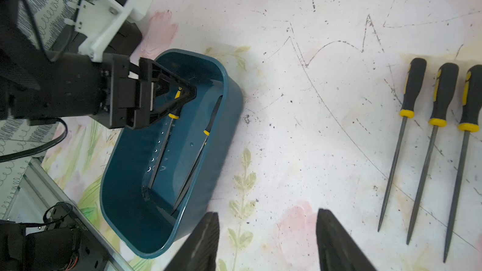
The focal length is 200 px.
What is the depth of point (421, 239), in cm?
19.9
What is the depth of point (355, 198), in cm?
22.8
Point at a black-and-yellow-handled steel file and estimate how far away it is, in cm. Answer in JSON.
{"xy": [417, 69], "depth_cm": 22.0}
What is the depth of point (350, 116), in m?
0.251
